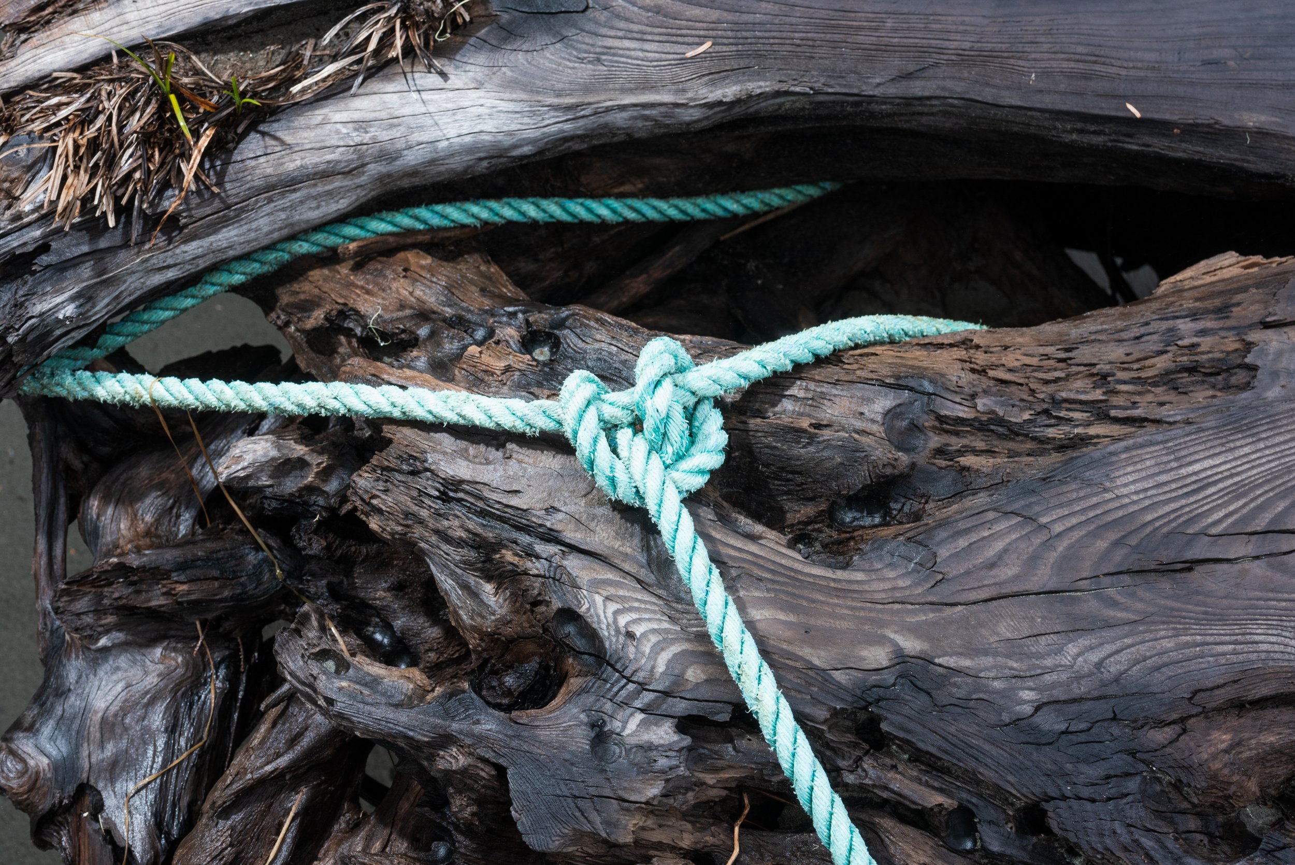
The photo places the turquoise rope at [431, 222] at a depth of 25.7 inches.
The camera sees the thin twig at [257, 535] at a depth of 26.0 inches.
In this image, the depth of the spot at pixel [492, 481] is roughly 22.0 inches.
Of the rope knot at [644, 427] and the spot at pixel [77, 682], the one sitting further away is the spot at pixel [77, 682].
The spot at pixel [829, 452] has a depth from the camera of 21.8 inches.
